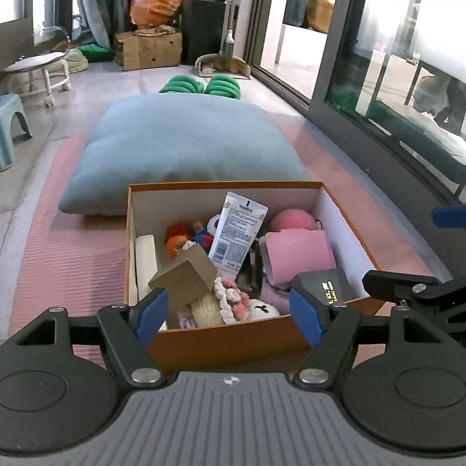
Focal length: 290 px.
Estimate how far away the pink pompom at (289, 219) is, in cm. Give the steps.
Actual size ≈ 6.0 cm
Edges: (271, 220), (314, 219)
Size in the image = √((314 − 271)² + (220 − 219)²) = 43 px
Depth = focal length × actual size / size in the image = 290 × 6.0 / 43 = 40.5 cm
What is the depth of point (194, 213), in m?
0.376
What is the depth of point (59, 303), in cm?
31.6
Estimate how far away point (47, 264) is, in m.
0.356
